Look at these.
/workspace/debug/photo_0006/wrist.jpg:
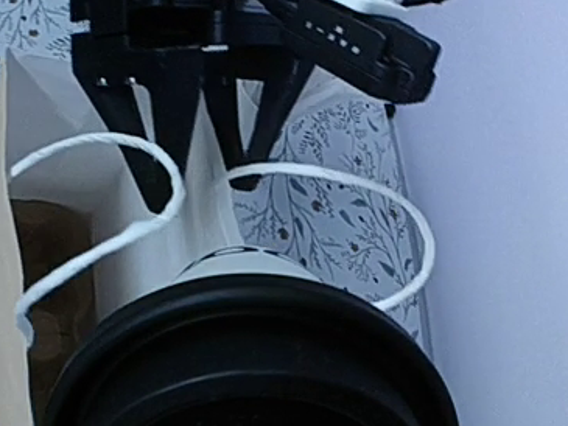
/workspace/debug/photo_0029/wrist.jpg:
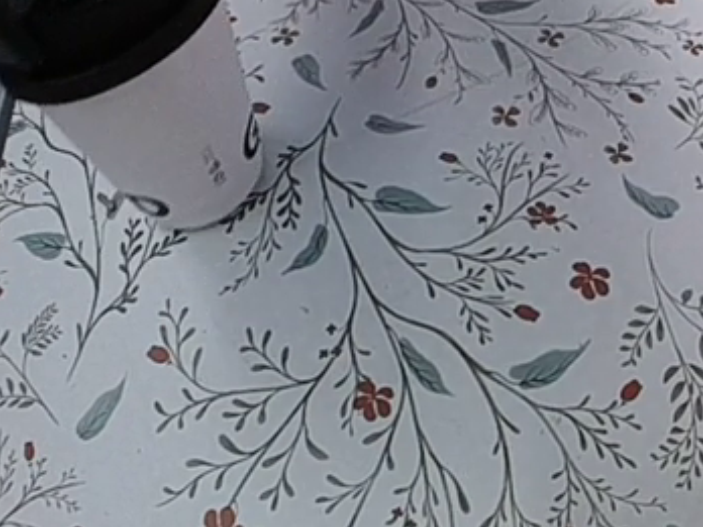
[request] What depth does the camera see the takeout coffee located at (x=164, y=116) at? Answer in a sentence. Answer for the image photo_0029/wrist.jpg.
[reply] The takeout coffee located at (x=164, y=116) has a depth from the camera of 233 millimetres.
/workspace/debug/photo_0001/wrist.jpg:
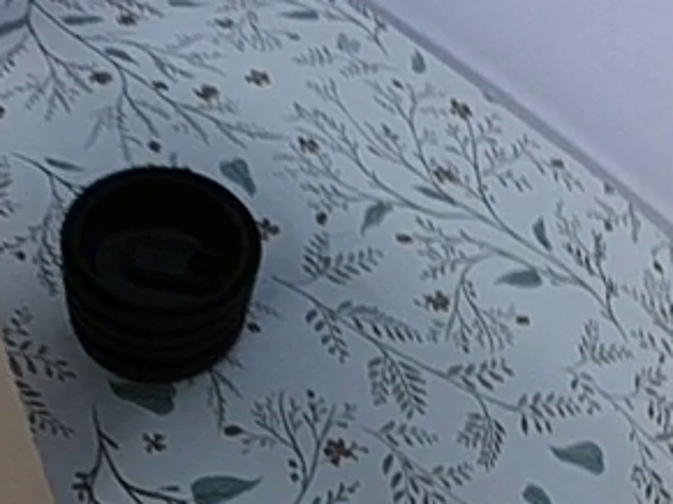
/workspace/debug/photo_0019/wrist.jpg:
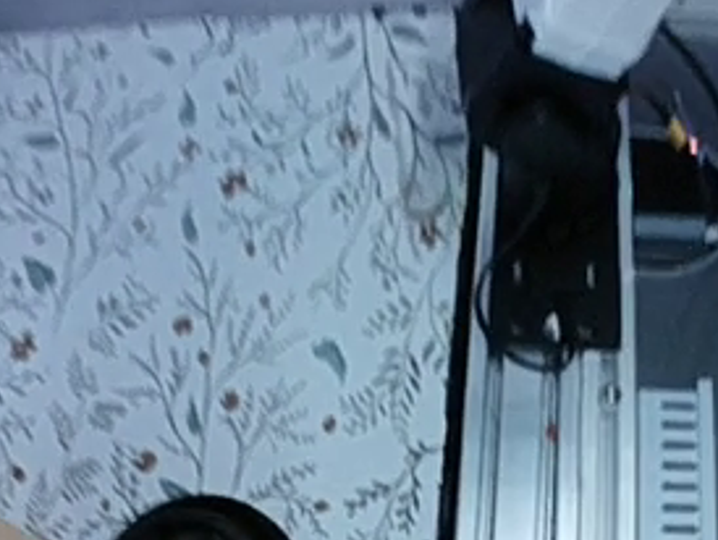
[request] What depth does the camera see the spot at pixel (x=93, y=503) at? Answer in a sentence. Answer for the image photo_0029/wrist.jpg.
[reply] The spot at pixel (x=93, y=503) appears at a camera distance of 244 millimetres.
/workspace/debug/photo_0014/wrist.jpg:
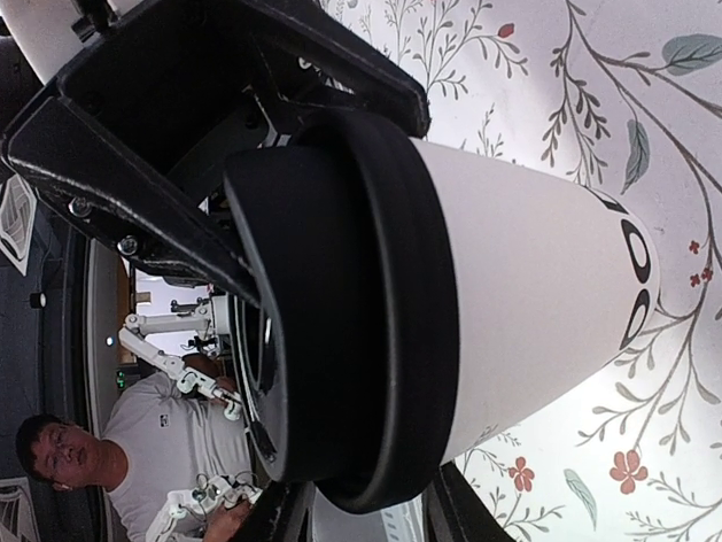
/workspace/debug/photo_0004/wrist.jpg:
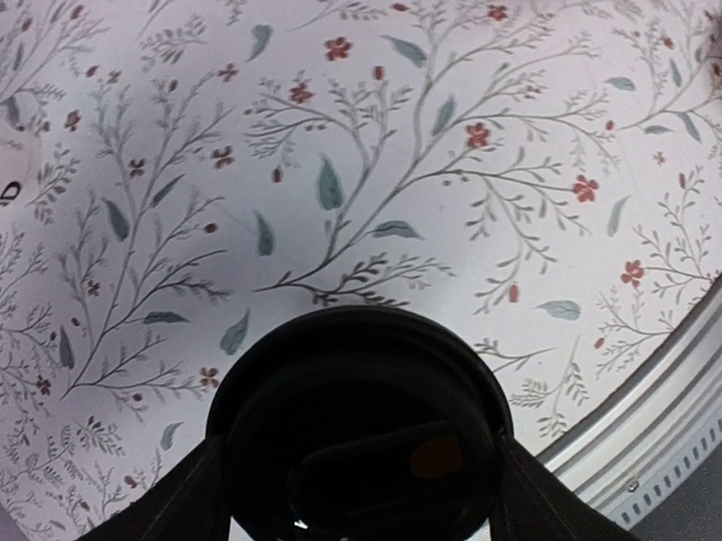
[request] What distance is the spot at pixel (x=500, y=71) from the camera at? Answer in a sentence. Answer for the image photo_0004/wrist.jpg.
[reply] The range from the camera to the spot at pixel (x=500, y=71) is 198 millimetres.
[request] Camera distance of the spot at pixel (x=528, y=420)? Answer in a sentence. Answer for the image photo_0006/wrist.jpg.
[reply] The range from the camera to the spot at pixel (x=528, y=420) is 567 millimetres.
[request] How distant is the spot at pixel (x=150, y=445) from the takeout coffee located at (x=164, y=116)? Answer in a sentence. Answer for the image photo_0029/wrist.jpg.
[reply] In the real scene, the takeout coffee located at (x=164, y=116) and the spot at pixel (x=150, y=445) are separated by 122 millimetres, point to point.
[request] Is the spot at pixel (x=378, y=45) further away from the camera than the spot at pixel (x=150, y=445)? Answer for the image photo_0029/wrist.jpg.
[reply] yes
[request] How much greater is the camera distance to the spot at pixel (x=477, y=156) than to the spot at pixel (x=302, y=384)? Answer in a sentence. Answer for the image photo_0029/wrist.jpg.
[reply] With the spot at pixel (x=302, y=384) set to zero depth, the spot at pixel (x=477, y=156) sits at 42 millimetres.
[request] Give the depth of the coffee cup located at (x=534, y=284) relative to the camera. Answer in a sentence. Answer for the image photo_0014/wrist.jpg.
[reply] The camera sees the coffee cup located at (x=534, y=284) at a depth of 68 millimetres.
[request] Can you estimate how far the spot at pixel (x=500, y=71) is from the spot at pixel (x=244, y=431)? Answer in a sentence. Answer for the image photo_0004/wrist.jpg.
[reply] The real-world distance between the spot at pixel (x=244, y=431) and the spot at pixel (x=500, y=71) is approximately 222 millimetres.
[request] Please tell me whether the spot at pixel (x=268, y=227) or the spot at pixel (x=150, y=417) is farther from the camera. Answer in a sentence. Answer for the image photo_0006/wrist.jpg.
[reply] Of the spot at pixel (x=268, y=227) and the spot at pixel (x=150, y=417), the one sitting further away is the spot at pixel (x=268, y=227).
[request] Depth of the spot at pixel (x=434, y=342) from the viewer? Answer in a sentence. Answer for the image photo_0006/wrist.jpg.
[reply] In camera coordinates, the spot at pixel (x=434, y=342) has a depth of 719 millimetres.
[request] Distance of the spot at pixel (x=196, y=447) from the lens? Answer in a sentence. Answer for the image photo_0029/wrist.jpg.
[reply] The photo places the spot at pixel (x=196, y=447) at a depth of 249 millimetres.
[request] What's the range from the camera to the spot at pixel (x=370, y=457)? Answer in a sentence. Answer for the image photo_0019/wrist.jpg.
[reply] The spot at pixel (x=370, y=457) is at a depth of 445 millimetres.
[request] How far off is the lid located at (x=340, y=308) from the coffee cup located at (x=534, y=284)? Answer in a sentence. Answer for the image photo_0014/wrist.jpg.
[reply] The vector from the coffee cup located at (x=534, y=284) to the lid located at (x=340, y=308) has a length of 37 millimetres.
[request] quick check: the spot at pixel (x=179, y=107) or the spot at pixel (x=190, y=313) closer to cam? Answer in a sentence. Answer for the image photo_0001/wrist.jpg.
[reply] Comparing how far the spot at pixel (x=179, y=107) and the spot at pixel (x=190, y=313) are from the camera, the nearer is the spot at pixel (x=190, y=313).
